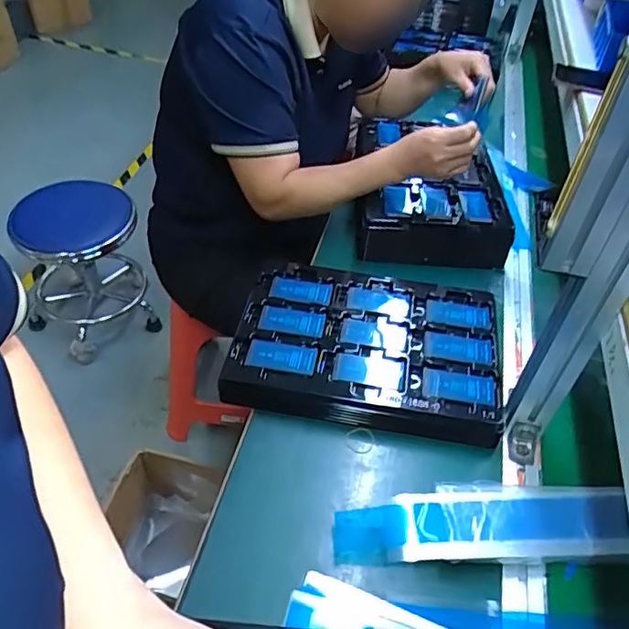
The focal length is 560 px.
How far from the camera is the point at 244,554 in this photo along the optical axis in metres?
0.558

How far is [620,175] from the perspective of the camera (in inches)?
16.49

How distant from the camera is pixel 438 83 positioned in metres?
1.078

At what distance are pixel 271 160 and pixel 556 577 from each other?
0.653 metres

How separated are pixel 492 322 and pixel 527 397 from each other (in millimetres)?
148

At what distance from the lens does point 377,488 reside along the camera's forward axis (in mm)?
601

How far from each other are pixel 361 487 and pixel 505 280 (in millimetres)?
419

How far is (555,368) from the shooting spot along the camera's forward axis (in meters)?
0.578

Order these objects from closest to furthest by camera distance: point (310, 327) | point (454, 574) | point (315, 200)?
point (454, 574), point (310, 327), point (315, 200)

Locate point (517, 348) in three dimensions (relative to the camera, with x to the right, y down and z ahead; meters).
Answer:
(0.278, 0.047, 0.760)

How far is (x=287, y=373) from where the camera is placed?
0.667m

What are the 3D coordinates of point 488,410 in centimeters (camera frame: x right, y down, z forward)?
(19.6, 10.8, 62.7)

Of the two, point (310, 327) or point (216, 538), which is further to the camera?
point (310, 327)

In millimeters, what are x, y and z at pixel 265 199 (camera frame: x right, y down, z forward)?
(-80, -187, 905)

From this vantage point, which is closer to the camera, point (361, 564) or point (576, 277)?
point (576, 277)

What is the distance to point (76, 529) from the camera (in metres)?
0.284

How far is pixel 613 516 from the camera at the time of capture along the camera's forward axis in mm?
558

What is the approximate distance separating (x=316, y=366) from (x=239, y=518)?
197mm

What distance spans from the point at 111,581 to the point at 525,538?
0.420 m

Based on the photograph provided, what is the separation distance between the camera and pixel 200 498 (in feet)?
3.642

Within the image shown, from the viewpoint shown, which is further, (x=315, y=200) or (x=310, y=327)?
(x=315, y=200)

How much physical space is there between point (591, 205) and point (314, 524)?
0.397m

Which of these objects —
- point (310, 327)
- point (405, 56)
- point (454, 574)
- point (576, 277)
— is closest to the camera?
point (576, 277)
